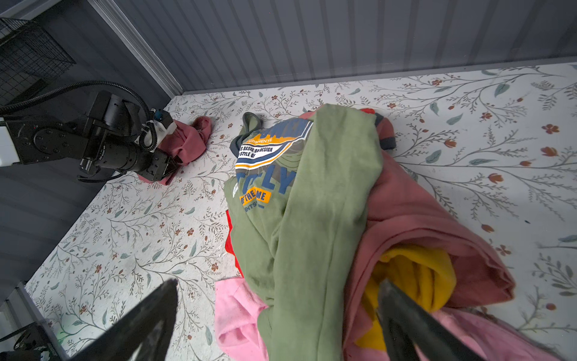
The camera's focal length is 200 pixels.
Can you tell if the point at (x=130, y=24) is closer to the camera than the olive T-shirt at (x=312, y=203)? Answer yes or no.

No

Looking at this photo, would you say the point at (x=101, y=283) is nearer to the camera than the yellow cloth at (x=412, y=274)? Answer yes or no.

No

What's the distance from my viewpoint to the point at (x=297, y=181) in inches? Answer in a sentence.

The camera is separated from the point at (x=297, y=181) by 8.5 inches.

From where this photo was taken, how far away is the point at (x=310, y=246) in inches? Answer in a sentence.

The point at (x=310, y=246) has a depth from the camera of 7.1 inches.

